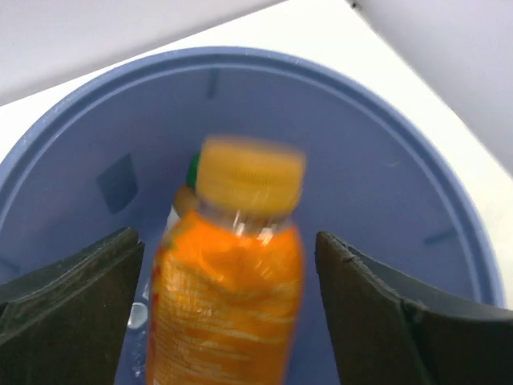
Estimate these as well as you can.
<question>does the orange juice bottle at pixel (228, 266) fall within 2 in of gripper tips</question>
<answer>yes</answer>
